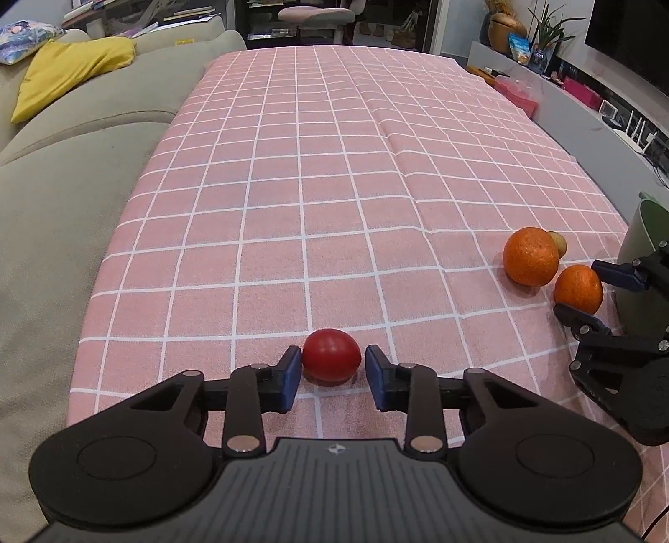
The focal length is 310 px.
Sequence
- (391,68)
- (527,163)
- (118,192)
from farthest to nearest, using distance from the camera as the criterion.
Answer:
(391,68) → (527,163) → (118,192)

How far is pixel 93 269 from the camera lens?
22.1 cm

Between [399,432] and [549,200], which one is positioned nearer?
[399,432]

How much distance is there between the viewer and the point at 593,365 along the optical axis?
12.6 cm

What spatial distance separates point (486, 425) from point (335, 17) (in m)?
2.091

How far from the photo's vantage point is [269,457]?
56 mm

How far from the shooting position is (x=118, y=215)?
261 millimetres

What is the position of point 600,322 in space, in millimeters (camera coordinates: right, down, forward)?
(168, 28, 143)

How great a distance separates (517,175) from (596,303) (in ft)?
0.660

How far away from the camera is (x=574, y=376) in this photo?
0.136 m

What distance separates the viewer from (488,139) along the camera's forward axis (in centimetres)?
36.3

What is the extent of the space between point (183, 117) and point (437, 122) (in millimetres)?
359

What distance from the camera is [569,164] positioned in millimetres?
363

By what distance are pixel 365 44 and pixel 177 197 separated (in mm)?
3032

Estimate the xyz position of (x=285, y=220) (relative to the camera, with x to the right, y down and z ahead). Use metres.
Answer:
(-0.040, -0.046, 0.242)

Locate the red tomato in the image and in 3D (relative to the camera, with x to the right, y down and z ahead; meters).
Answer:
[331,354], at (-0.002, 0.038, 0.154)

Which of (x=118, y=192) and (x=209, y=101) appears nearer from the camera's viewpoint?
(x=118, y=192)

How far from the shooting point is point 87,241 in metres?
0.237
